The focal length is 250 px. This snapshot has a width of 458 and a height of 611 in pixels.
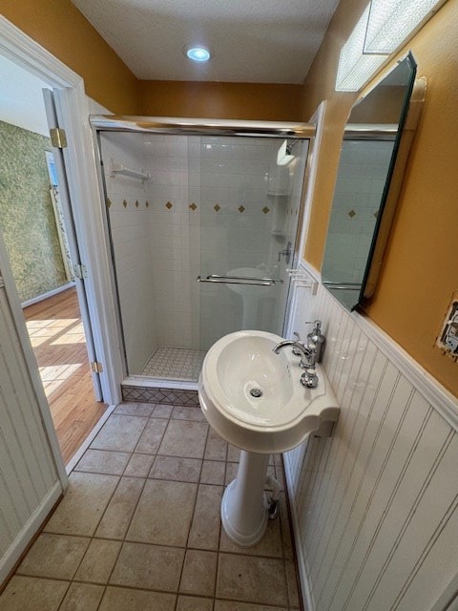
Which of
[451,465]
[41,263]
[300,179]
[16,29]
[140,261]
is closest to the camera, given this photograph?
[451,465]

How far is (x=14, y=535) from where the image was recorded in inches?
41.3

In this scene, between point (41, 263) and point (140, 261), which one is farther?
point (41, 263)

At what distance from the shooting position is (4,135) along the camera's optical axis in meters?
3.05

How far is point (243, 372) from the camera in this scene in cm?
118

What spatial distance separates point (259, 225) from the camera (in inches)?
83.9

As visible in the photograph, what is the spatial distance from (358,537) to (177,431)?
1.30 meters

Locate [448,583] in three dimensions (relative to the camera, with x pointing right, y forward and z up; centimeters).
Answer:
(34, 38, -43)

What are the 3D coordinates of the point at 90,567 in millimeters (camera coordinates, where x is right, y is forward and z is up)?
(-589, 1063, -1111)

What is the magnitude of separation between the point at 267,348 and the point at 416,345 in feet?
2.57

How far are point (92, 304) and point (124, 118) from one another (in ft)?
3.58

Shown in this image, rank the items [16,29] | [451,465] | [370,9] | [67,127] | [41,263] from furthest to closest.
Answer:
[41,263]
[67,127]
[16,29]
[370,9]
[451,465]

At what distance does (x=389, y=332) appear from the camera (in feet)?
1.93

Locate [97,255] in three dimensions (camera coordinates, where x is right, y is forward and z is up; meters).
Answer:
(-0.80, 1.53, 0.31)

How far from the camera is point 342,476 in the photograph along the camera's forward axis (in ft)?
2.58

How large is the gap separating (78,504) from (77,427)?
554 millimetres

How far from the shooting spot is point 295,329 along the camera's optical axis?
1593 millimetres

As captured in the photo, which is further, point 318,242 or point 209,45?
point 209,45

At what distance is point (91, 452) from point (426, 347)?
72.6 inches

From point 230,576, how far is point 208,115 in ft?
9.05

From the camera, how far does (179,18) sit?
1.27 meters

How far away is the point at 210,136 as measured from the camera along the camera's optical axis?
1.51 meters

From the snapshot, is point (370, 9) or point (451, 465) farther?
point (370, 9)
